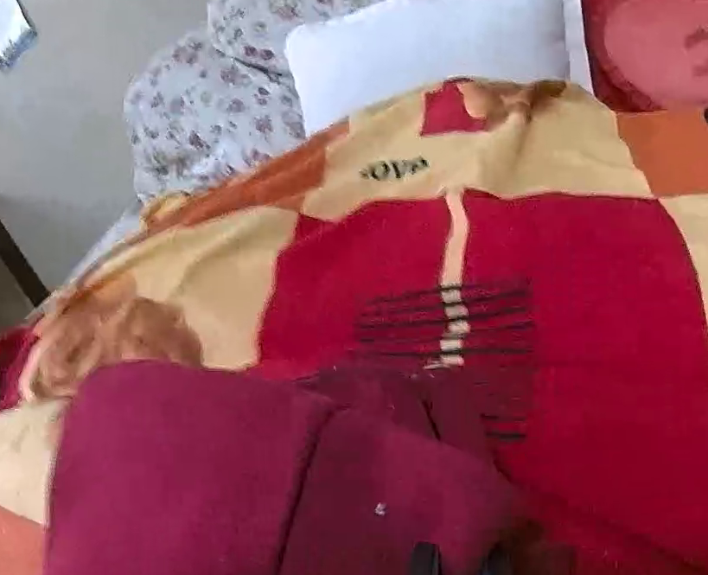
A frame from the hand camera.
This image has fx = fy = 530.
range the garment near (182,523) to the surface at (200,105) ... 841 millimetres.
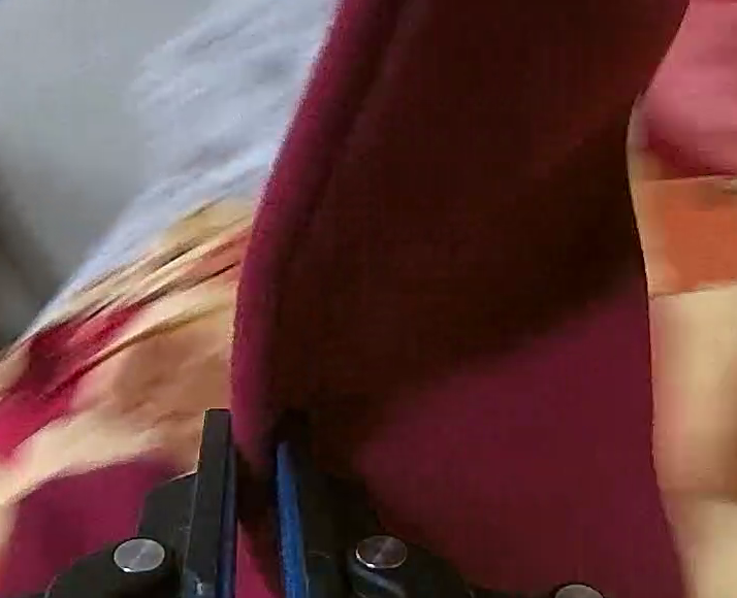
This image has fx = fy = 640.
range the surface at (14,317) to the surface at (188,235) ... 1619 millimetres.
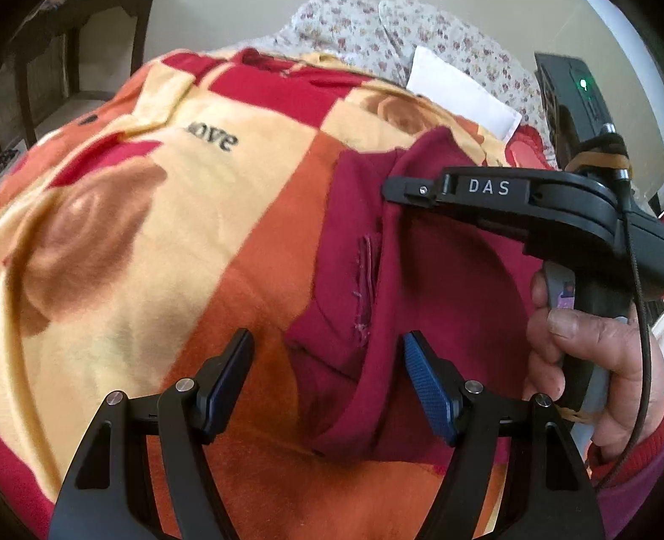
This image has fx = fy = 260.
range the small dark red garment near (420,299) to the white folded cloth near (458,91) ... 768 millimetres.
